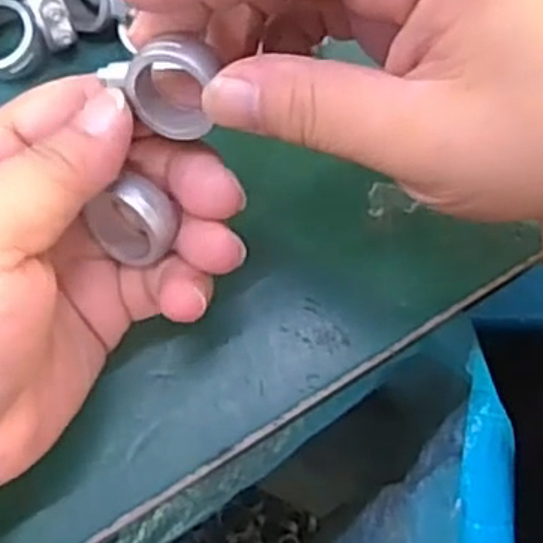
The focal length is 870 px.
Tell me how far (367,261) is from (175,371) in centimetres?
7.0

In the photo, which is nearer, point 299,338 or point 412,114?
point 412,114

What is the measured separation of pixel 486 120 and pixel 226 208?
0.240 ft

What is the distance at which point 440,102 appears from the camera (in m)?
0.187

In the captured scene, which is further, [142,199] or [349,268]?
[349,268]

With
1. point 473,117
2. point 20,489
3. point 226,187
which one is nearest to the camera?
point 473,117

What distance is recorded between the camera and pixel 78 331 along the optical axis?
23.8cm

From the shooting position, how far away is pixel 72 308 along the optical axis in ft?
0.781

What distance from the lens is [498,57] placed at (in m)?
0.181

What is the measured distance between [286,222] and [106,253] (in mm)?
64

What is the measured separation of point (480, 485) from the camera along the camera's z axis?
0.314 m

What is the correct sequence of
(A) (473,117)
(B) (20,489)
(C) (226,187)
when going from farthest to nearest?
(B) (20,489), (C) (226,187), (A) (473,117)

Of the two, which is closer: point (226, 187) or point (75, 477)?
point (226, 187)

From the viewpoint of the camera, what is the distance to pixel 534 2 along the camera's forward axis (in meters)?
0.179

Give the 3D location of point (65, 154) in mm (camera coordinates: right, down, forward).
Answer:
(-50, -28, 207)

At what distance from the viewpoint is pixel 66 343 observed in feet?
0.767

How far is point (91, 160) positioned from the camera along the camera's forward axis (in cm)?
21.1

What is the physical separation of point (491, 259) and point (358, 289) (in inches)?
1.73

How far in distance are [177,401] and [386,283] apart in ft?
0.247

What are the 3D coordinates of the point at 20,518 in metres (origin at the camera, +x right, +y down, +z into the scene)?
(-0.075, 0.074, 0.262)

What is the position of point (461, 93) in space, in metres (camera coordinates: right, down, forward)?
(0.041, -0.038, 0.185)

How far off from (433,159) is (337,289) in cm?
9.1

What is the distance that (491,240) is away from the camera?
276 mm
